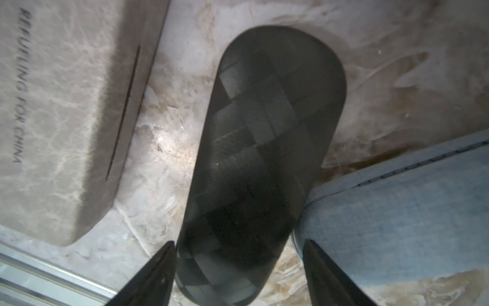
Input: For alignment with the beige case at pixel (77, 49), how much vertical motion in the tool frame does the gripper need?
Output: A correction of 3.6 inches up.
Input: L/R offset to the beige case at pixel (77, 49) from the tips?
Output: 2.7 inches left to line up with the beige case at pixel (77, 49).
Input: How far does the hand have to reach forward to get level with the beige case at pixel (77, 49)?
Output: Approximately 0.7 inches.
